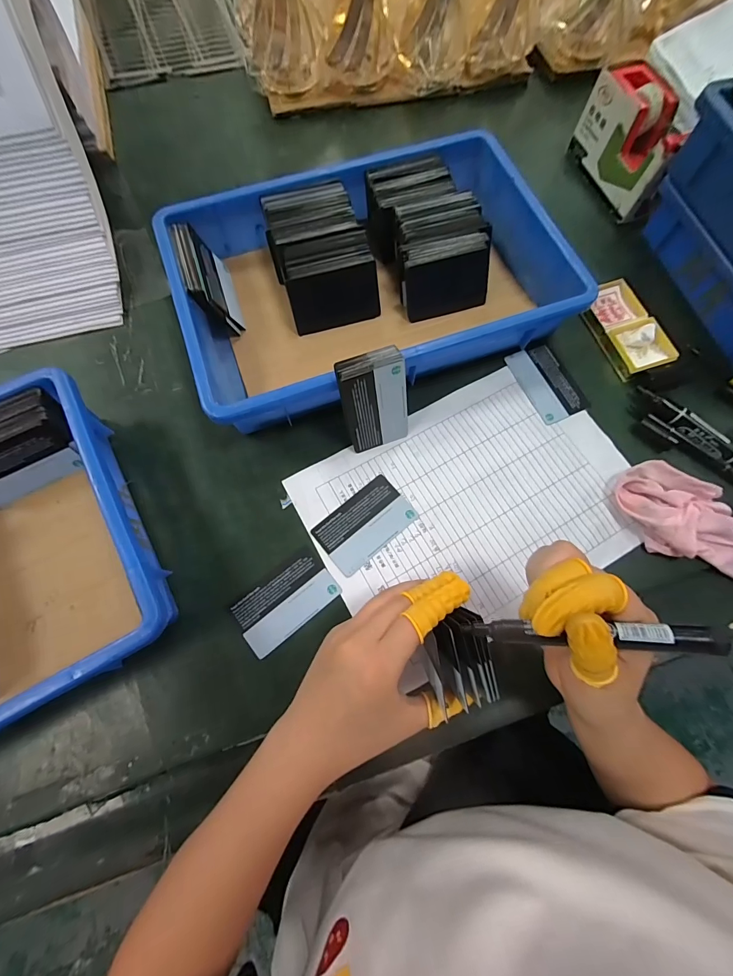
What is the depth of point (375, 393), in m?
0.318
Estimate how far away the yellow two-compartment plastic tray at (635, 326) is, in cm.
39.4
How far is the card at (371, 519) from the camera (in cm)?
33.3
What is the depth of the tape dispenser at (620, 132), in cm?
42.9
